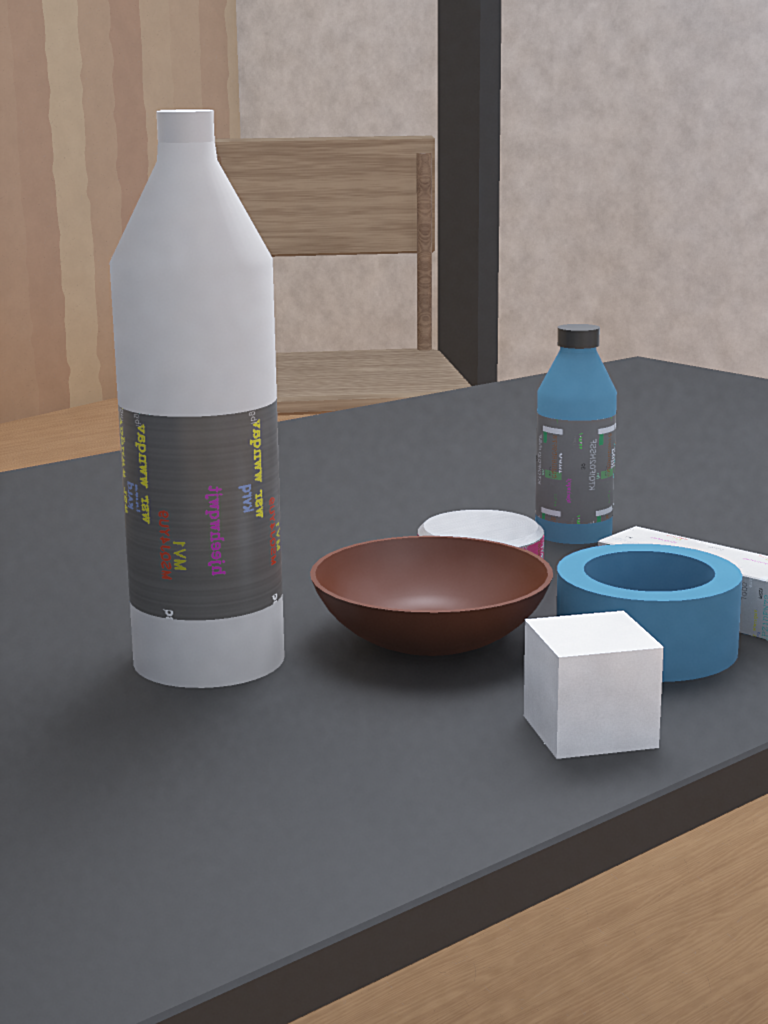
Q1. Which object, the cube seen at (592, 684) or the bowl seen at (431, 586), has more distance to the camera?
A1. The bowl

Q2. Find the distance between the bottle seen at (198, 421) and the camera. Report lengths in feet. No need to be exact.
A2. Approx. 3 ft

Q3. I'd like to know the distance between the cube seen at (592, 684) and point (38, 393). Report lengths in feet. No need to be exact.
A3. Approx. 13 ft

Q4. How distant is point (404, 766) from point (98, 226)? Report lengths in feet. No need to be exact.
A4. Approx. 13 ft

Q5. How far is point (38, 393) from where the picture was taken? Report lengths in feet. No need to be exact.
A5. Approx. 15 ft

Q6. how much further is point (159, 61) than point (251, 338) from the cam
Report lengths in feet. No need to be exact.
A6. Approx. 13 ft

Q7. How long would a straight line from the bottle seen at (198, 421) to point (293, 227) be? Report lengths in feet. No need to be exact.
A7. Approx. 7 ft

